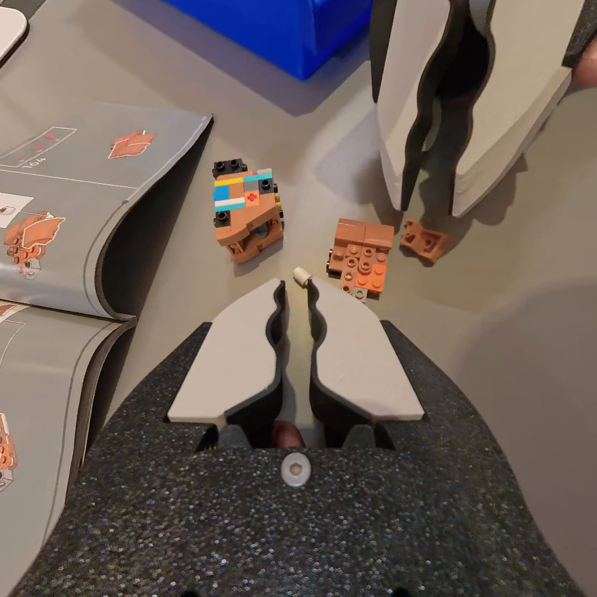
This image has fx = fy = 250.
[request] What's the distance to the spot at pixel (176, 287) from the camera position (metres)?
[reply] 0.158 metres.
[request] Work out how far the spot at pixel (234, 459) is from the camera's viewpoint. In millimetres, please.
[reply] 51 millimetres.
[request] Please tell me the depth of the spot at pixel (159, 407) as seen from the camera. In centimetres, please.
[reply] 6.5 centimetres.
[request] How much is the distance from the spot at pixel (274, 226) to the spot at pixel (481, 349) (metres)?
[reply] 0.136 metres.
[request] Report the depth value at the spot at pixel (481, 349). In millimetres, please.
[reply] 136 millimetres.
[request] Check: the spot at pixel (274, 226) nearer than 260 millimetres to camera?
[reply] Yes.
